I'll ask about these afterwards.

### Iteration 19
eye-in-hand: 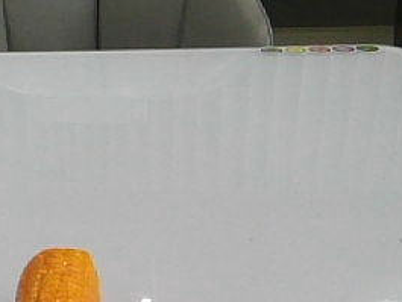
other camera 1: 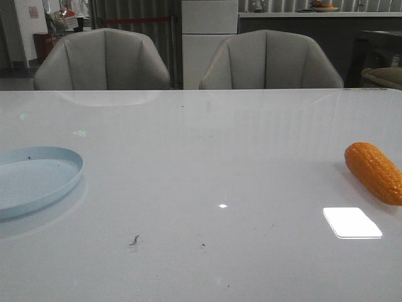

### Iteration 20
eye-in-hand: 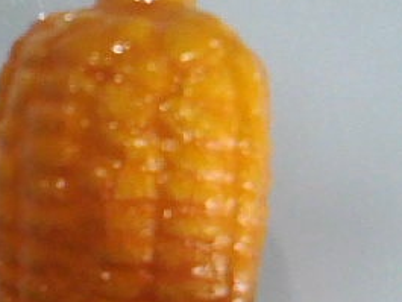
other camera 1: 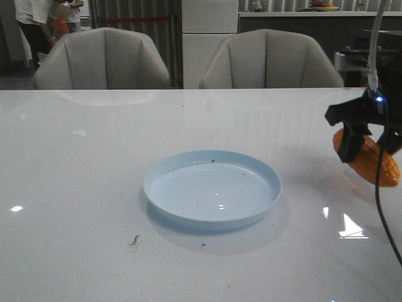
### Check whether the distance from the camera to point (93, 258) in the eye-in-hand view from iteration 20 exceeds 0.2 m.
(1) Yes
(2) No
(2) No

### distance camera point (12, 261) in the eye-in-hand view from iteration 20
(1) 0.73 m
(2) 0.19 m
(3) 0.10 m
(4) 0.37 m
(3) 0.10 m

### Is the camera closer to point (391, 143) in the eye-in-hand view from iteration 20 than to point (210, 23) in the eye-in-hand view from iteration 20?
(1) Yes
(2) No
(2) No

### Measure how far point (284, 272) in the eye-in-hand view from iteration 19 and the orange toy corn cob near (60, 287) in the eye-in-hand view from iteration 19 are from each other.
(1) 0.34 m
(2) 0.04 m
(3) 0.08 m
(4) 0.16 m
(4) 0.16 m

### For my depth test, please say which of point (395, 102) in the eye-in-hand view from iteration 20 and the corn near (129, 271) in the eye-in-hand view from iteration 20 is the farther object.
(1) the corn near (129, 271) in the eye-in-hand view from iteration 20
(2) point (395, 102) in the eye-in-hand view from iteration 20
(2) point (395, 102) in the eye-in-hand view from iteration 20

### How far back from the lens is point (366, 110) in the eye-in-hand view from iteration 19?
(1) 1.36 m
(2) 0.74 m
(2) 0.74 m

